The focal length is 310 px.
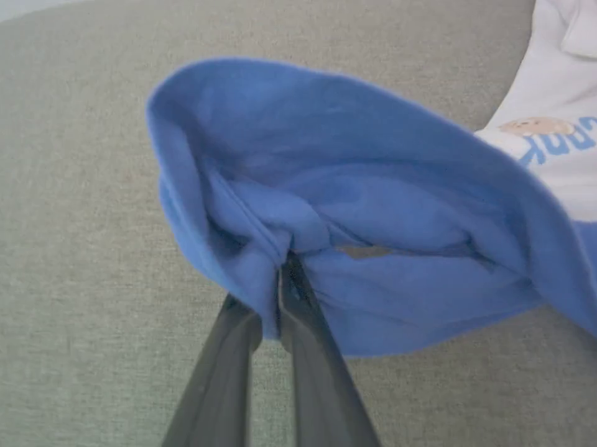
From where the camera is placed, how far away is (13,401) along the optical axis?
0.125 meters

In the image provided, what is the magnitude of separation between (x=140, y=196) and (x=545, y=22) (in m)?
0.296

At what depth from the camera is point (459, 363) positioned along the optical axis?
128 mm

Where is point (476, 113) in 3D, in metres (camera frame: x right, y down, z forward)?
(0.103, -0.064, 0.179)

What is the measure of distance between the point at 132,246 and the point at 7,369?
78 mm

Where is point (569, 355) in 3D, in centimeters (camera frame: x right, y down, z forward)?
(11.2, 5.5, 12.9)

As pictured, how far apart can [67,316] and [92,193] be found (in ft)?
0.219

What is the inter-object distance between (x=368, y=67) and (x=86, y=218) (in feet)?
0.638

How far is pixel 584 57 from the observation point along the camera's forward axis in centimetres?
18.3

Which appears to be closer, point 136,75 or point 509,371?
point 509,371

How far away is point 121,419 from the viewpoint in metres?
0.123

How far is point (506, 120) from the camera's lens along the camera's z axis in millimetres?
170

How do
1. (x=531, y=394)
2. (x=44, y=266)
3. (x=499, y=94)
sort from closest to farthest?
(x=531, y=394) → (x=44, y=266) → (x=499, y=94)

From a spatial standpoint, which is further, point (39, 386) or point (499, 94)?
point (499, 94)

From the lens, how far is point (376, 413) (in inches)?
4.87

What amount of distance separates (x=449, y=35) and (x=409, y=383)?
0.228 metres

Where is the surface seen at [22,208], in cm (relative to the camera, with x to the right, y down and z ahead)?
(-15.8, -0.8, 16.3)

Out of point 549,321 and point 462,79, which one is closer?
point 549,321

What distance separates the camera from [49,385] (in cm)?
12.7

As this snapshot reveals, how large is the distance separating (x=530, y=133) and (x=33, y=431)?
0.827 feet

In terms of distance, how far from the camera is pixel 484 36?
0.707 ft

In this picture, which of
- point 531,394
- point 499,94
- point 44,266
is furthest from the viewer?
point 499,94

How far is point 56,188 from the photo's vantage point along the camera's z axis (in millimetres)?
167
